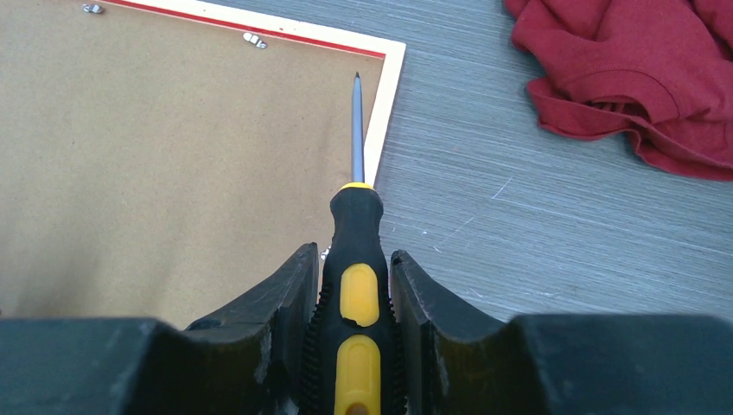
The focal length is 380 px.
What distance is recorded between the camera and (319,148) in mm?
329

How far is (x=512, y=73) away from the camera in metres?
0.354

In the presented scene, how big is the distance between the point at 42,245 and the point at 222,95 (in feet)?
0.643

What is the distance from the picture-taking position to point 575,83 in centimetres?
30.2

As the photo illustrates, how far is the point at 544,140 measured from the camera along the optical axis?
0.340 meters

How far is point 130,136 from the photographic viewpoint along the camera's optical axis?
12.94 inches

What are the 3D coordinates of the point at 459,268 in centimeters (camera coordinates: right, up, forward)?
(8.3, -4.8, 31.6)

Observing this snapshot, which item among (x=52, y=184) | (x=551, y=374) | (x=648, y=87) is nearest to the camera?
(x=551, y=374)

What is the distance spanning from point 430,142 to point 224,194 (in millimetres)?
187

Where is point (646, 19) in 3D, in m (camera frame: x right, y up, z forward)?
(0.227, 0.154, 0.295)

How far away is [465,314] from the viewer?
8.3cm

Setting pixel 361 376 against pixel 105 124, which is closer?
pixel 361 376

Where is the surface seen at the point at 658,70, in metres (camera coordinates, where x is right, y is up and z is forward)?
(0.232, 0.111, 0.289)

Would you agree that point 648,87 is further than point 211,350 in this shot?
Yes

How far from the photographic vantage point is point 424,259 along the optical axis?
0.318 m

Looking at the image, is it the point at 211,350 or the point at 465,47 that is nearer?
the point at 211,350

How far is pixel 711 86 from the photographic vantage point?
30.4 centimetres

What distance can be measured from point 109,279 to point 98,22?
25.0cm

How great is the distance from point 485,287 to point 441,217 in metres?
0.069

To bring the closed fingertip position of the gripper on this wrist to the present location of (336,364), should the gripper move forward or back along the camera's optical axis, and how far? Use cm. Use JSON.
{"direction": "back", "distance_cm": 4.8}

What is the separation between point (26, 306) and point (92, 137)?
150 millimetres

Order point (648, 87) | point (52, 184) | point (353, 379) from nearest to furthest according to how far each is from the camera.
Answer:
point (353, 379)
point (648, 87)
point (52, 184)

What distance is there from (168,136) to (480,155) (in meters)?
0.279

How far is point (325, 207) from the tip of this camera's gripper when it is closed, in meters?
0.173

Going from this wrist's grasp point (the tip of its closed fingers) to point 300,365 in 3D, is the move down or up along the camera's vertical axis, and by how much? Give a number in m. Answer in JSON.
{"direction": "down", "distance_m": 0.025}

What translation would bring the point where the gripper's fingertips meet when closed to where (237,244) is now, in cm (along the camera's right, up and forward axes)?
(-10.1, -0.9, 16.2)

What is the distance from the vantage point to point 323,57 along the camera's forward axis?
347 mm
